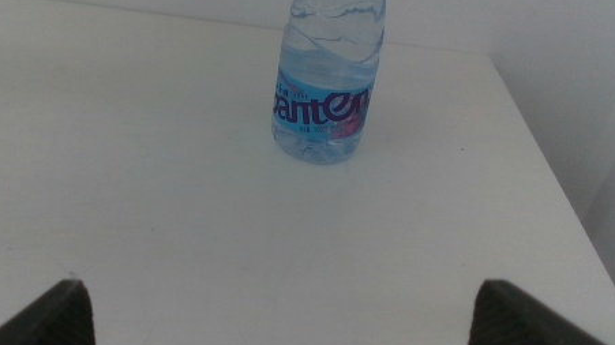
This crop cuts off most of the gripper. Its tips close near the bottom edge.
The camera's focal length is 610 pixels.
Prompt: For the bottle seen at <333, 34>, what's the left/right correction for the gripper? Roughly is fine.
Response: 5 centimetres right

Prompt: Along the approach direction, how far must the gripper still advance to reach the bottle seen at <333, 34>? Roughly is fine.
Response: roughly 29 centimetres

